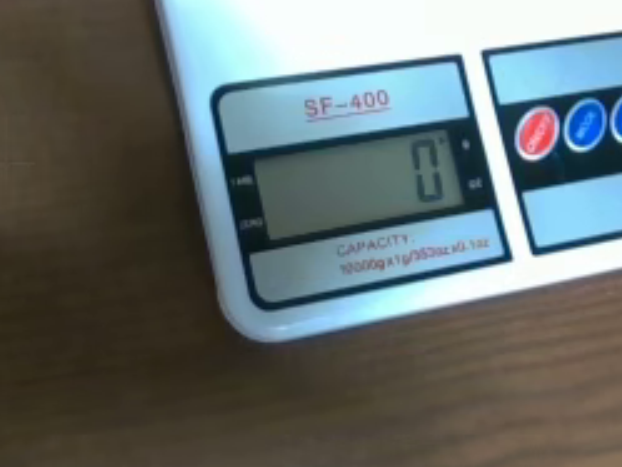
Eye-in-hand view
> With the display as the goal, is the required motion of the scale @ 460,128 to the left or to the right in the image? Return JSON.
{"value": "left"}
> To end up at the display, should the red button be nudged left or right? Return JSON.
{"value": "left"}
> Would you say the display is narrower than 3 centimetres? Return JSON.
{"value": true}
